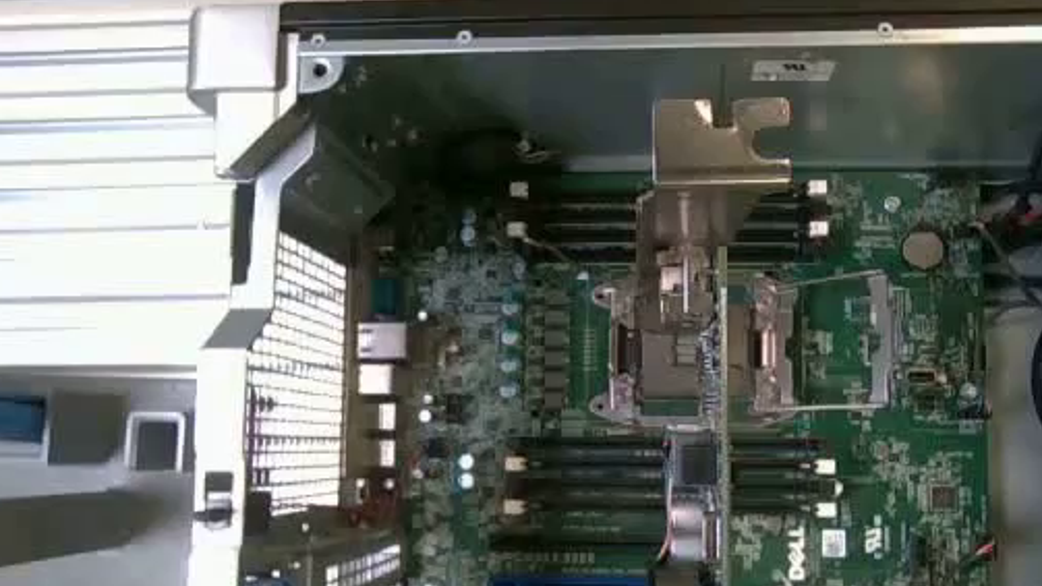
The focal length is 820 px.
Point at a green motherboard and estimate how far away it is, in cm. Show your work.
Pixel: (850, 570)
Endpoints: (404, 488), (984, 479)
Size in pixels = √((984 - 404)² + (488 - 479)²) = 580 px
Real size ≈ 28.3 cm
Distance from the camera = focal length × real size / size in pixels = 820 × 28.3 / 580 = 40.0 cm
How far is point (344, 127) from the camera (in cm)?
30.7
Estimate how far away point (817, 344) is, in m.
0.399
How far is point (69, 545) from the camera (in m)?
0.396
